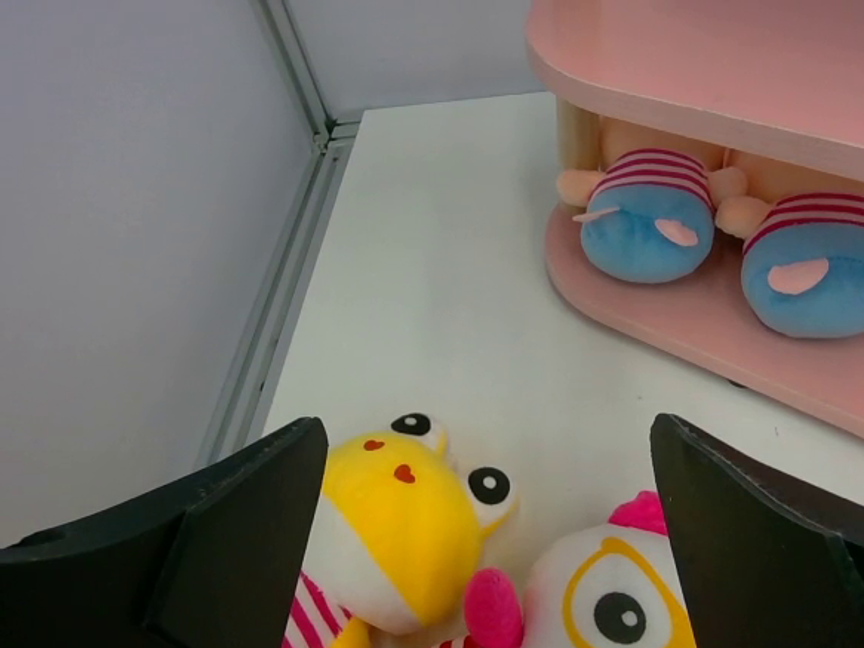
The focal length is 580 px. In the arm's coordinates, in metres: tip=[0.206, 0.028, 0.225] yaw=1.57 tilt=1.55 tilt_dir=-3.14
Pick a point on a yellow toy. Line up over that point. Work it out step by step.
Yellow toy: pixel (403, 525)
Spot straight below the gripper: (533, 597)
Offset right in the picture ≈ -0.060 m
Offset up in the picture ≈ 0.033 m
Picture right, in the arm's axes = (cos(yaw), sin(yaw)) = (cos(1.57), sin(1.57)) = (0.001, 1.000)
Picture up, in the arm's axes = (-sin(yaw), cos(yaw)) = (-1.000, 0.001)
Move = offset right × picture right + offset up × picture up = -0.060 × (0.001, 1.000) + 0.033 × (-1.000, 0.001) = (-0.033, -0.060) m
New position = tip + move = (0.206, 0.028) + (-0.033, -0.060) = (0.173, -0.032) m
Length of the move = √((-0.033)² + (-0.060)²) = 0.068 m
Lined up before moving (within 0.02 m)? 0.068 ≥ 0.02, so no
